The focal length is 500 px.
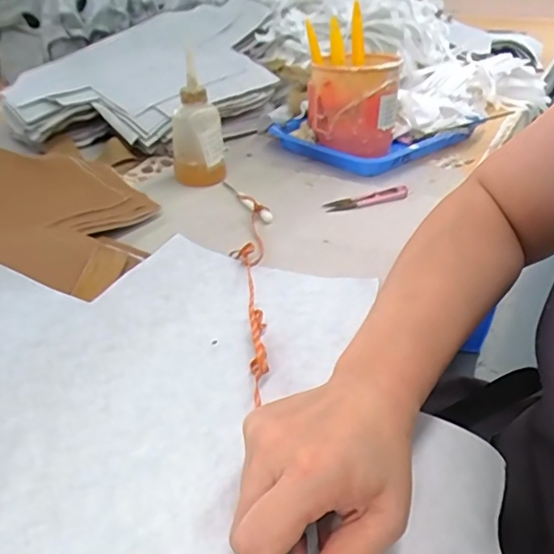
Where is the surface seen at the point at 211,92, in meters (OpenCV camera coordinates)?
(-0.100, -0.284, 0.768)

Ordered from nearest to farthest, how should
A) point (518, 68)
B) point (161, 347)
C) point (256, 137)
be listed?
point (161, 347) → point (256, 137) → point (518, 68)

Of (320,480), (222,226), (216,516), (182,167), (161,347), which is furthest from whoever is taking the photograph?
(182,167)

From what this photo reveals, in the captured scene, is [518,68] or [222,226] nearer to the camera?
[222,226]

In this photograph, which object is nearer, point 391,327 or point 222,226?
point 391,327

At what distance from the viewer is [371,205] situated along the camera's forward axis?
572 mm

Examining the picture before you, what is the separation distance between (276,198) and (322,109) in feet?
0.486

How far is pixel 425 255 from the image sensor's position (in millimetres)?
327

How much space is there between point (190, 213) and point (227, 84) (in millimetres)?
326

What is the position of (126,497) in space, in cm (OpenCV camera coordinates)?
(-8.1, 11.9, 26.9)

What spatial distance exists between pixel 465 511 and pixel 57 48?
90.6cm

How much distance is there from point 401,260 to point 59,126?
58.1cm

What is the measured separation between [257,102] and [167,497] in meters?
0.639

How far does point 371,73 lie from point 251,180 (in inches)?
7.77

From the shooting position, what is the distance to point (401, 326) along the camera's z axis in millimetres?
286

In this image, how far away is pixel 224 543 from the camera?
24.4 cm

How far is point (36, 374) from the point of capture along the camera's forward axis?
0.326m

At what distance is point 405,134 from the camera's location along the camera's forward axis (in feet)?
2.447

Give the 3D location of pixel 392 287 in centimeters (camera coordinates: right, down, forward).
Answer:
(7.4, 0.6, 31.9)

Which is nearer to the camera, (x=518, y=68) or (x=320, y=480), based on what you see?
(x=320, y=480)

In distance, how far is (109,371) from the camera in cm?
34.3

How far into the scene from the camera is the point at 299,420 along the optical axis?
0.237 meters

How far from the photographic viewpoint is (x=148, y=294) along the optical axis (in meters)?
0.413
